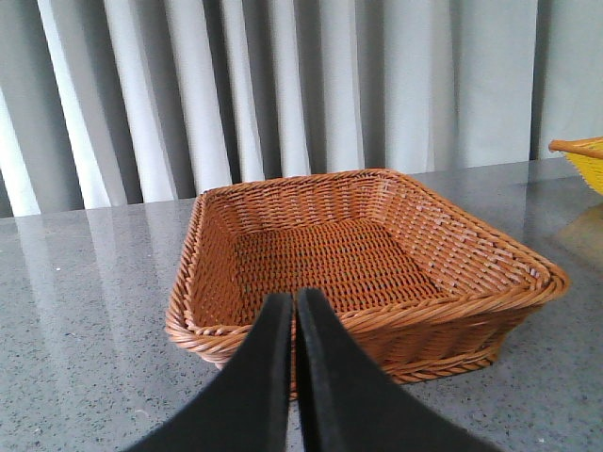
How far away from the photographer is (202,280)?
0.338 metres

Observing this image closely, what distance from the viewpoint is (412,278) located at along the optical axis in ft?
1.348

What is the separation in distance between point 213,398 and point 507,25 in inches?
31.97

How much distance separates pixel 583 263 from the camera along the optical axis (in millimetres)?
436

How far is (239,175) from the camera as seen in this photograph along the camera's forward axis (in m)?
0.809

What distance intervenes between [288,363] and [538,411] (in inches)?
9.33

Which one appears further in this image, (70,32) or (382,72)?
(382,72)

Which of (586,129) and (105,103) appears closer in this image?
(105,103)

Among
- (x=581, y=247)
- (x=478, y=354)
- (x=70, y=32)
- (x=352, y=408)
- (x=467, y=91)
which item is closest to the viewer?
(x=352, y=408)

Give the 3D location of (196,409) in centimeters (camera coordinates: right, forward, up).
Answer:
(-1.5, 6.7, -2.9)

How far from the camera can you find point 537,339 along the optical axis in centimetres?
33.0

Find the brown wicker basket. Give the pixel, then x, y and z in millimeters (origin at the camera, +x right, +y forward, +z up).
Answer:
(470, 306), at (92, 252, -55)

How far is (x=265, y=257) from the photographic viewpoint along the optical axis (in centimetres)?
47.9

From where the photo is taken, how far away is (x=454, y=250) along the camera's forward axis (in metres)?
0.387

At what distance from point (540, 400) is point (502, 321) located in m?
0.051

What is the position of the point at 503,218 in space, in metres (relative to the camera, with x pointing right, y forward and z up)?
(0.247, 0.570, -0.017)

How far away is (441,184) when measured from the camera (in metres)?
0.742

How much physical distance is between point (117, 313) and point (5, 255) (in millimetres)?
267
